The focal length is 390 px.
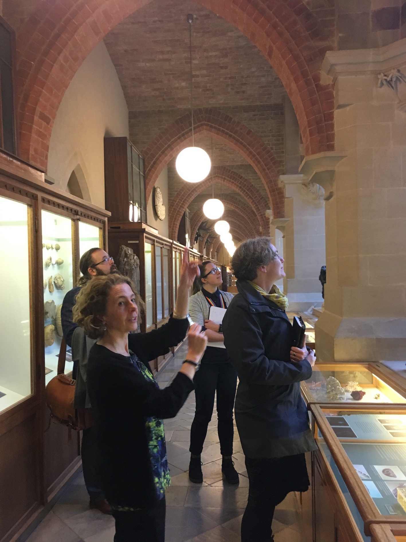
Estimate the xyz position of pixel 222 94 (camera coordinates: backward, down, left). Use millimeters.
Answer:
(-9125, -4103, -460)

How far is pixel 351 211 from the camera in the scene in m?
3.43

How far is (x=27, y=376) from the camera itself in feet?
8.23

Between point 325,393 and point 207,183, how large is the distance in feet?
43.6

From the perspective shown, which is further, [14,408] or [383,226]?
[383,226]

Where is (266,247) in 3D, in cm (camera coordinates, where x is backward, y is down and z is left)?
(-180, -11, -29)

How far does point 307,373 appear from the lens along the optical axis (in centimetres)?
165

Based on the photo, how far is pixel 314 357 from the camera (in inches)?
71.5

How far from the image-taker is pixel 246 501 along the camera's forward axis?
2611 mm

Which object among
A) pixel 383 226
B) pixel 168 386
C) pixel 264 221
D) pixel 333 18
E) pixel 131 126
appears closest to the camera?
pixel 168 386

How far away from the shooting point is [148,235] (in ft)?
20.1

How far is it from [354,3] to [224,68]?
16.8ft

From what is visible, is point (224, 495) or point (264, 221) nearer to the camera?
point (224, 495)

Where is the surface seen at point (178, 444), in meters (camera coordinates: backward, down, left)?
(-3.58, 1.59, 0.23)

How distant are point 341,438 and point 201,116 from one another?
9183mm

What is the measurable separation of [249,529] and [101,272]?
5.58ft

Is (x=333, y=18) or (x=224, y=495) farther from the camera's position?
(x=333, y=18)

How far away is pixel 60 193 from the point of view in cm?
286

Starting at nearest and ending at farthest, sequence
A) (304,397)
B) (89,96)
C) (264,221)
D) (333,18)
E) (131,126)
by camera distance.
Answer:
(304,397) → (333,18) → (89,96) → (131,126) → (264,221)

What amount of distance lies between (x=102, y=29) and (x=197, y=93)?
4.00 meters

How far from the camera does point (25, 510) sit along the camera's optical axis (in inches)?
92.4

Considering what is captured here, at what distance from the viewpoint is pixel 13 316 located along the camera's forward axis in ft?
8.09

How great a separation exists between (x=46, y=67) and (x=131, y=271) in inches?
108
